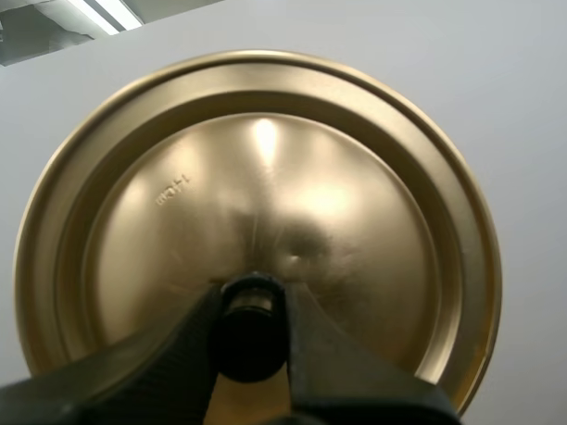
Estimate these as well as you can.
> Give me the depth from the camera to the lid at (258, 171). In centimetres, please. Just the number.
14.9
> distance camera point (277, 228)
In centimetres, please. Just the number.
14.8
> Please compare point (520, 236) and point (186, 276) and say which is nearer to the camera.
point (186, 276)
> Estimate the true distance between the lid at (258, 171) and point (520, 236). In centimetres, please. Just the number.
33.6
